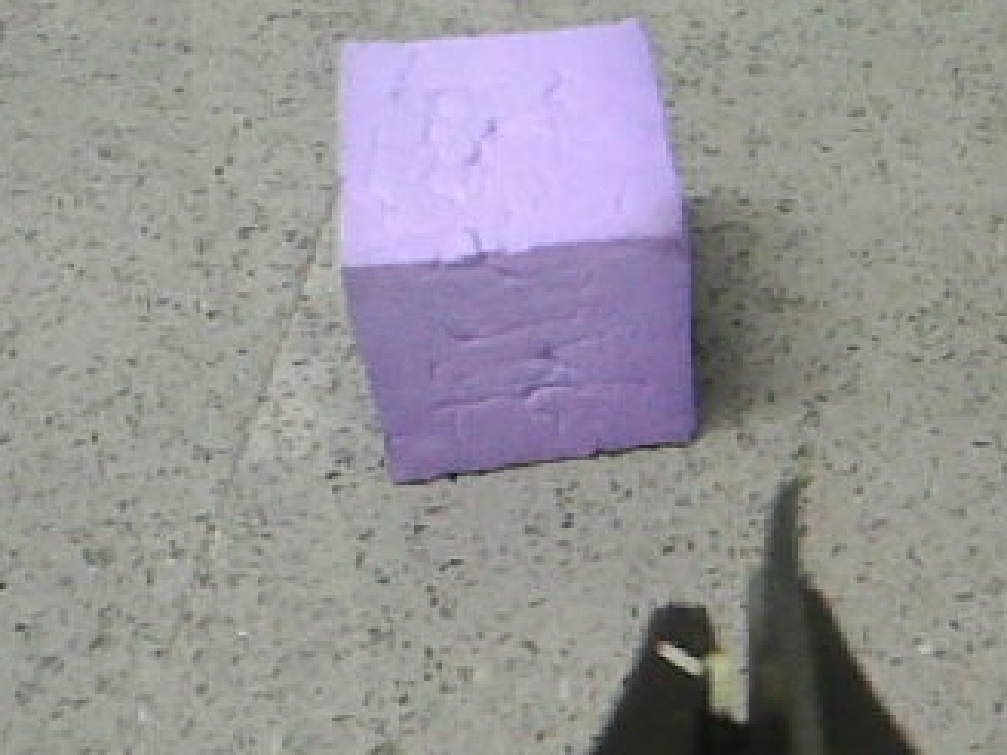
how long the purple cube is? 8.0cm
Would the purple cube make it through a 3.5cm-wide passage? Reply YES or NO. NO
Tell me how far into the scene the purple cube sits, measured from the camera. 25.2cm
